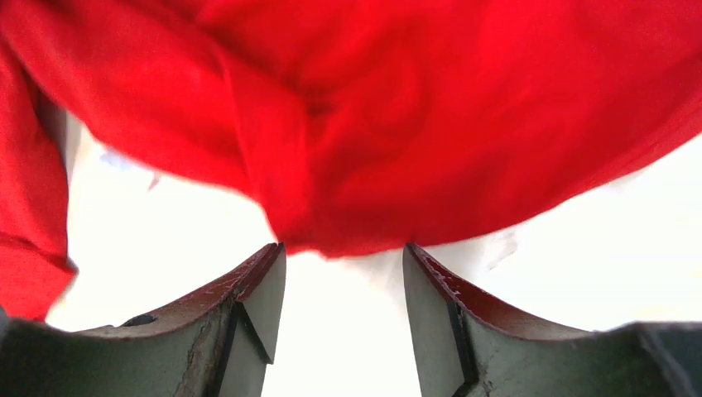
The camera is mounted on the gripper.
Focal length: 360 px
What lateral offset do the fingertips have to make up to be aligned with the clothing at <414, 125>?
For the clothing at <414, 125>: 3.1 centimetres to the right.
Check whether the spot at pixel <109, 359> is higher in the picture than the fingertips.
No.
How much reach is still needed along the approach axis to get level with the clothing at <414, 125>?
4.5 centimetres or so.
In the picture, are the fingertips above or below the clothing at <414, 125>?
In the picture, the fingertips are below the clothing at <414, 125>.
